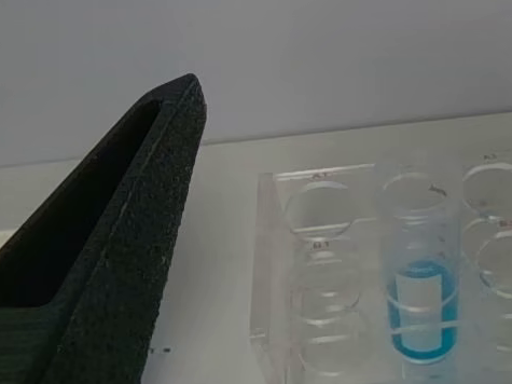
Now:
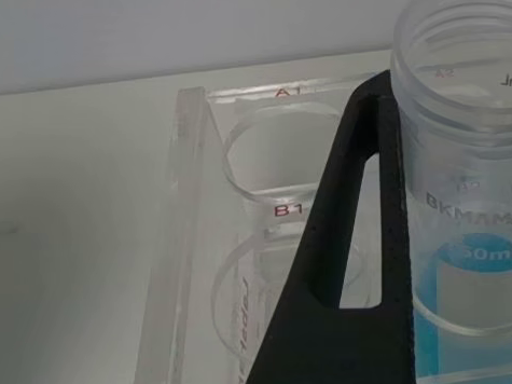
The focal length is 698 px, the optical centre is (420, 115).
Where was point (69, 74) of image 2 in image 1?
hidden
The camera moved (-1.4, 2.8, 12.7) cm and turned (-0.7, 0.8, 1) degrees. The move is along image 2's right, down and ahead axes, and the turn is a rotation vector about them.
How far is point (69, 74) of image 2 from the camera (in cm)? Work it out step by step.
Match in image 1: hidden, so can't triangulate
Estimated depth ≈ 28.3 cm
